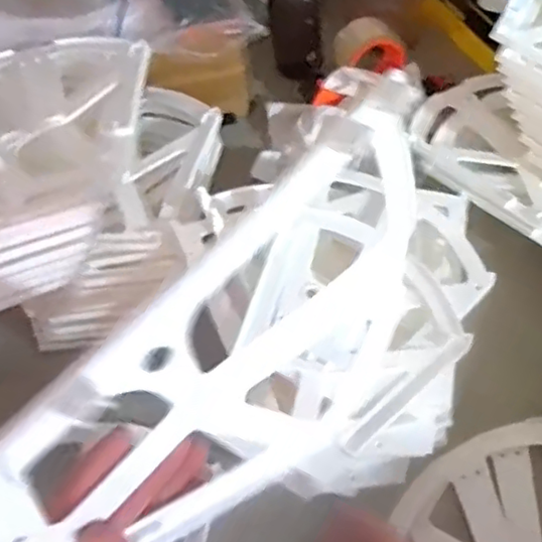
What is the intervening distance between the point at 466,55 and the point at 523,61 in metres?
0.338

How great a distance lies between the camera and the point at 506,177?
2.194 feet

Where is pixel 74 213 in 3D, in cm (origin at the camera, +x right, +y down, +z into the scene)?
(-16.2, -4.7, 59.3)

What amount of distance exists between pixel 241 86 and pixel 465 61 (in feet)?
1.202

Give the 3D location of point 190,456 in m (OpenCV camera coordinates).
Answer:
(-0.038, 0.096, 0.326)

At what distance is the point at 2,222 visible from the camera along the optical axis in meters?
0.601

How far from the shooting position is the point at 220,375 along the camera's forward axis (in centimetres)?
31.1

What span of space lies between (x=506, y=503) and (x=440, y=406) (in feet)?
0.369

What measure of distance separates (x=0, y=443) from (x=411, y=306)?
0.386 meters

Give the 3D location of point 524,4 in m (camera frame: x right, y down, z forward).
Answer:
(0.281, -0.291, 0.665)

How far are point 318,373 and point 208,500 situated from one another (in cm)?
17.9

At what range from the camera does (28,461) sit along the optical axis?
10.09 inches

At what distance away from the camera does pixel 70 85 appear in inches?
27.48

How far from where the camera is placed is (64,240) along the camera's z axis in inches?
23.73

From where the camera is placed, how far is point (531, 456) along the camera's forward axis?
54.5 cm

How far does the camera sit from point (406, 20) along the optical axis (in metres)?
0.913

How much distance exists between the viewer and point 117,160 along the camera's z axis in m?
0.594
